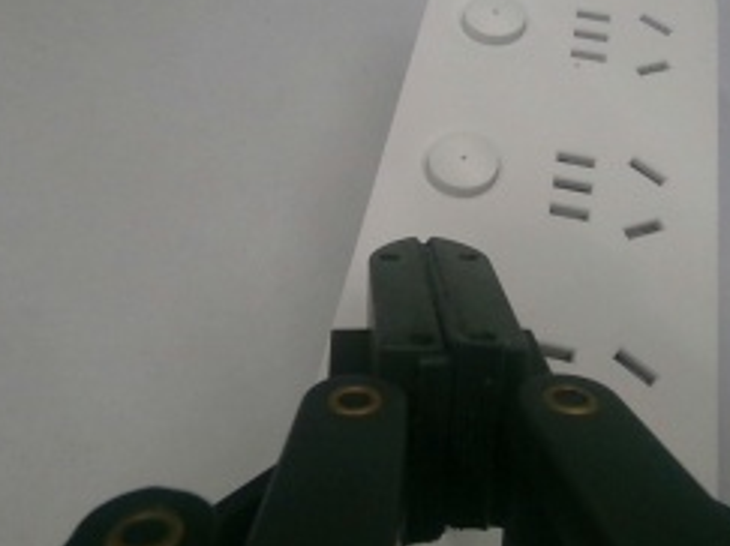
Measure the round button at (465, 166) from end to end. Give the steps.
Physical span ≈ 1.4 cm
Opposite edges: (428, 166), (500, 166)
Apparent span = 500 − 428 = 72 px
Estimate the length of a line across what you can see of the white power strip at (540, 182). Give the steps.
Physical span ≈ 6.6 cm
Opposite edges: (388, 138), (716, 234)
Apparent span = √((716 − 388)² + (234 − 138)²) = 342 px
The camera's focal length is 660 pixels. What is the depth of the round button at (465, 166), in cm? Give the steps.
Depth = focal length × physical span / apparent span = 660 × 1.4 / 72 = 12.8 cm
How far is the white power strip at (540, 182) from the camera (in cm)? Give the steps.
Depth = focal length × physical span / apparent span = 660 × 6.6 / 342 = 12.7 cm
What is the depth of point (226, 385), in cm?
14.4
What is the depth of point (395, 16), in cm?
19.7
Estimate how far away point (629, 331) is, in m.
0.115
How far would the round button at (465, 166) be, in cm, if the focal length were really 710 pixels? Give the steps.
Depth = focal length × physical span / apparent span = 710 × 1.4 / 72 = 13.8 cm
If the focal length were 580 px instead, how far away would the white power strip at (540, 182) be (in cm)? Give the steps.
Depth = focal length × physical span / apparent span = 580 × 6.6 / 342 = 11.2 cm
